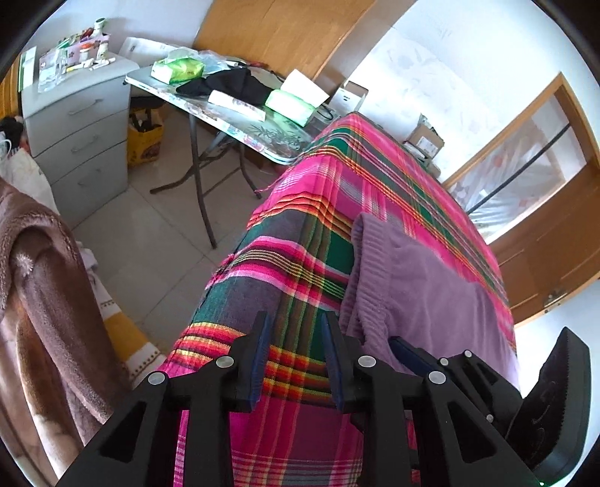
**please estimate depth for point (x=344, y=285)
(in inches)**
About 7.2in.

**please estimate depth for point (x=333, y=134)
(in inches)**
About 13.6in.

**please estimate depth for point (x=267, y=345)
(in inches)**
About 3.9in.

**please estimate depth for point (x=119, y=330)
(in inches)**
About 11.3in.

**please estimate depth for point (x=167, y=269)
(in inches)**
About 29.7in.

